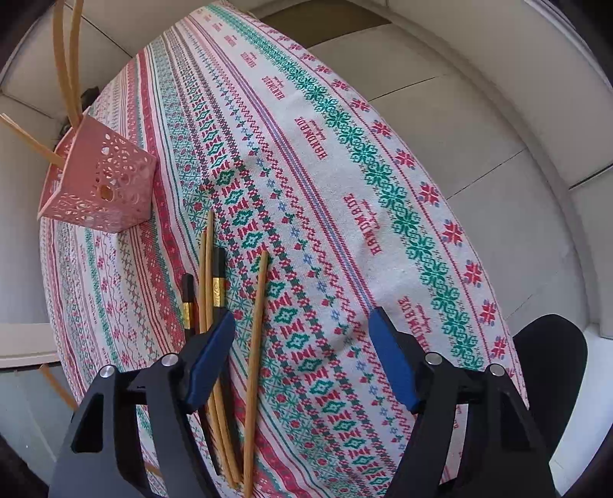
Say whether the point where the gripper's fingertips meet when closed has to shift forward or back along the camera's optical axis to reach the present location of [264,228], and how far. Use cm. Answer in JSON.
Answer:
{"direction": "forward", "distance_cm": 2.2}

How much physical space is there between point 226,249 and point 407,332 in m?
0.128

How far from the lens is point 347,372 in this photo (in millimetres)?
128

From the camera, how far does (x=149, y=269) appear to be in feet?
0.577

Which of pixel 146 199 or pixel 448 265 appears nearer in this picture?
pixel 448 265

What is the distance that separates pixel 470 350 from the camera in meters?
0.110

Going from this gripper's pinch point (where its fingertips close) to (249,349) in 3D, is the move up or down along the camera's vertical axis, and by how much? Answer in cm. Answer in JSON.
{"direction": "down", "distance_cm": 2.6}

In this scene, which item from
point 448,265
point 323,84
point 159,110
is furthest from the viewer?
point 159,110

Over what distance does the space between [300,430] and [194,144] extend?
0.794ft

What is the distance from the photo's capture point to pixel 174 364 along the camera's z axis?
6.9 cm

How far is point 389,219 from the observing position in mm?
131

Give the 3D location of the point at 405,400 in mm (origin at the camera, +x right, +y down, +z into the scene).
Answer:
(36, 51, 65)

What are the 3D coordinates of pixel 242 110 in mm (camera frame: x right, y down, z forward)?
(-50, -119, 167)

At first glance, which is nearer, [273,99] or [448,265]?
[448,265]

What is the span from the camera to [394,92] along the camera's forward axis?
0.467 metres

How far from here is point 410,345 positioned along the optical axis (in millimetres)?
81

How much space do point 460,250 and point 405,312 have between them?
0.051 metres

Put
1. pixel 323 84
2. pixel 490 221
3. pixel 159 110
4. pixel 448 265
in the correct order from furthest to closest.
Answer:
1. pixel 490 221
2. pixel 159 110
3. pixel 323 84
4. pixel 448 265

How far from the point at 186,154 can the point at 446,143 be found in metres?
0.521

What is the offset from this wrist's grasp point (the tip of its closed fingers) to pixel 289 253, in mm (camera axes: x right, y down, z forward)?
(-9, -36, 16)

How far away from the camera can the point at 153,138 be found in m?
0.196

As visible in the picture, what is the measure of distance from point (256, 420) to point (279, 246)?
0.129 meters

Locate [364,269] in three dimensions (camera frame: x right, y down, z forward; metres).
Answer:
(0.036, 0.009, 0.132)

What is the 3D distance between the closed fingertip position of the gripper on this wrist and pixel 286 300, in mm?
19

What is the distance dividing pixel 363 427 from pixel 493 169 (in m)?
0.576

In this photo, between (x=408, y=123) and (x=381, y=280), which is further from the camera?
(x=408, y=123)

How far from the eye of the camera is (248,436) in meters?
0.135
